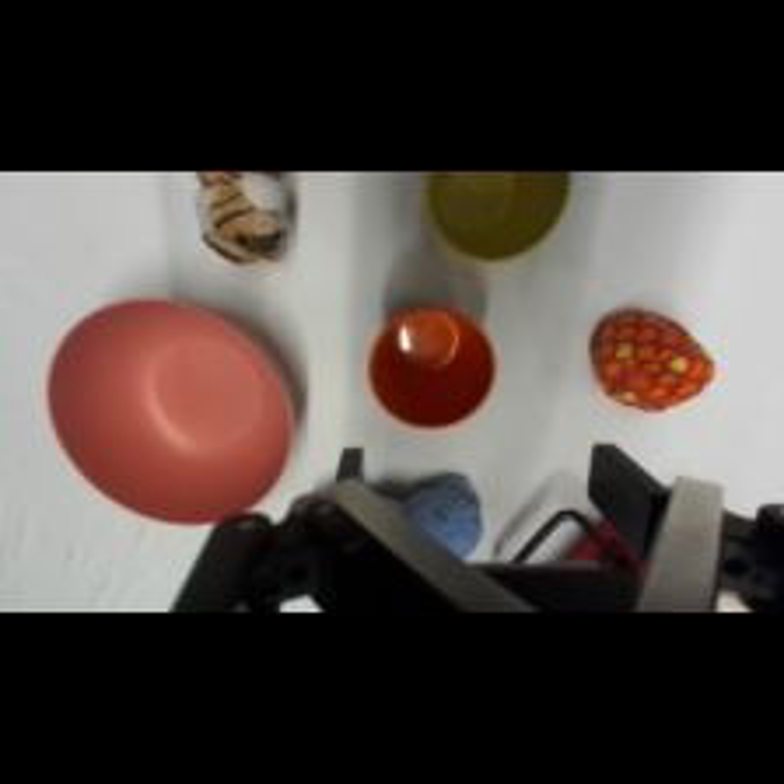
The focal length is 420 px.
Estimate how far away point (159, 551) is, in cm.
41.0
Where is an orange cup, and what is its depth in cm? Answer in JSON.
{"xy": [435, 369], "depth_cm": 33.2}
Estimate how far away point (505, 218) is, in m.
0.29
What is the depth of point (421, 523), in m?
0.33
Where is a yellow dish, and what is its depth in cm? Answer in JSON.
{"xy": [484, 215], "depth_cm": 29.6}
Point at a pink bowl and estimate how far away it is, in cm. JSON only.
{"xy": [166, 411], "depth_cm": 35.3}
